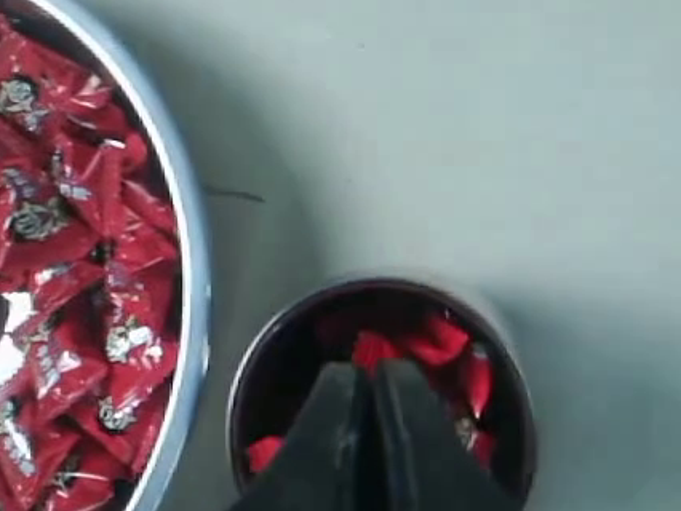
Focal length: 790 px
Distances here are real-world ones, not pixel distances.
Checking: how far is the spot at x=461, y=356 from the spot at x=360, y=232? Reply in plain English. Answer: It comes to 8.5 centimeters.
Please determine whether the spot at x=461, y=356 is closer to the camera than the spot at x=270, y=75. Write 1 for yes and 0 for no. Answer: 1
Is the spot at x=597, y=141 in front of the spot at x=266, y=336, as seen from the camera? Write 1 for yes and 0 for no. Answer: 0
